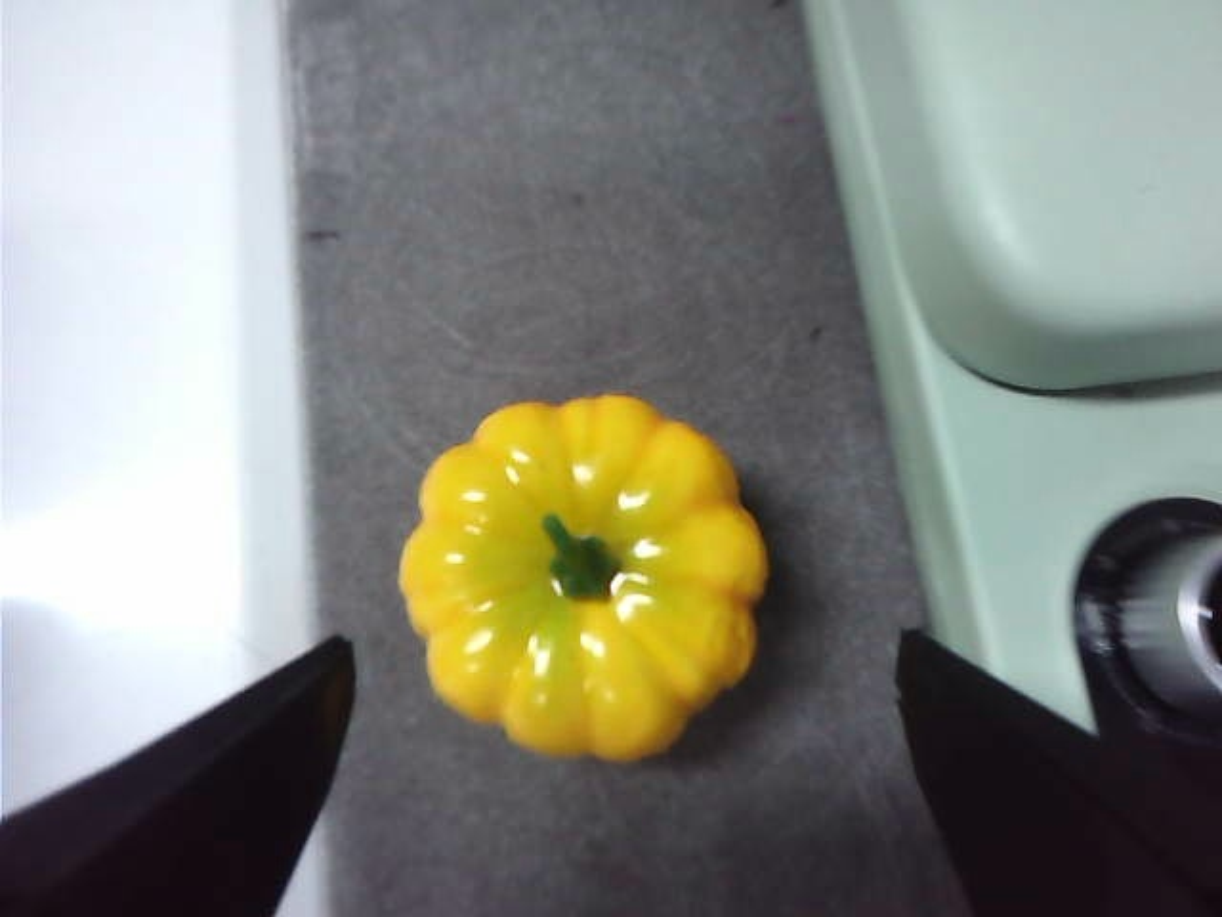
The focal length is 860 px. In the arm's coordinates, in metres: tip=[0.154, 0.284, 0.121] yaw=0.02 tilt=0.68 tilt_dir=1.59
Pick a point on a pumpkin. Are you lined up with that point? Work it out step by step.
Pumpkin: at (583, 575)
Where the gripper would land if lowered straight down: (628, 681)
Offset right in the picture ≈ -0.009 m
Offset up in the picture ≈ 0.019 m
Picture right, in the arm's axes = (cos(yaw), sin(yaw)) = (cos(0.02), sin(0.02)) = (1.000, 0.020)
Picture up, in the arm's axes = (-sin(yaw), cos(yaw)) = (-0.020, 1.000)
Move = offset right × picture right + offset up × picture up = -0.009 × (1.000, 0.020) + 0.019 × (-0.020, 1.000) = (-0.009, 0.019) m
Goal = tip + move = (0.154, 0.284) + (-0.009, 0.019) = (0.145, 0.303) m
Length of the move = √((-0.009)² + 0.019²) = 0.021 m
Lined up (within 0.02 m)? 0.021 ≥ 0.02, so no
